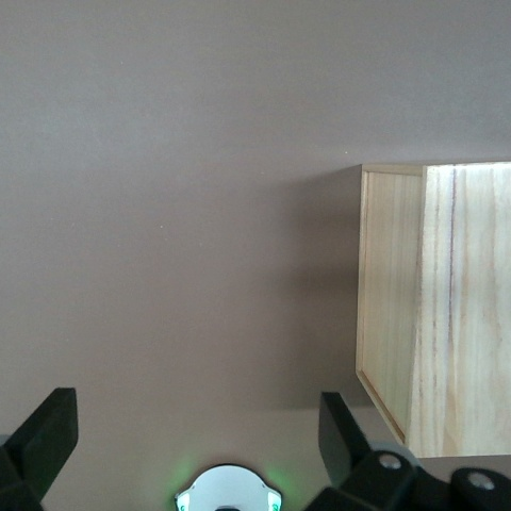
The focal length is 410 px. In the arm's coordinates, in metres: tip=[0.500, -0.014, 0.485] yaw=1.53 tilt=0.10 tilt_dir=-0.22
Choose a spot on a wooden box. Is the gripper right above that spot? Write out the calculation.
Wooden box: pixel (459, 338)
Going straight down, the gripper lands at: (224, 240)
Error right in the picture ~ 0.264 m
Error up in the picture ~ -0.083 m
Picture right, in the arm's axes = (cos(yaw), sin(yaw)) = (cos(1.53), sin(1.53)) = (0.041, 0.999)
Picture up, in the arm's axes = (-sin(yaw), cos(yaw)) = (-0.999, 0.041)
Move = error right * picture right + error up * picture up = 0.264 * (0.041, 0.999) + (-0.083) * (-0.999, 0.041) = (0.094, 0.260) m
Goal = tip + move = (0.500, -0.014) + (0.094, 0.260) = (0.594, 0.246) m
Distance to move = sqrt(0.094**2 + 0.260**2) = 0.276 m
Lined up (within 0.02 m)? 0.276 >= 0.02, so no
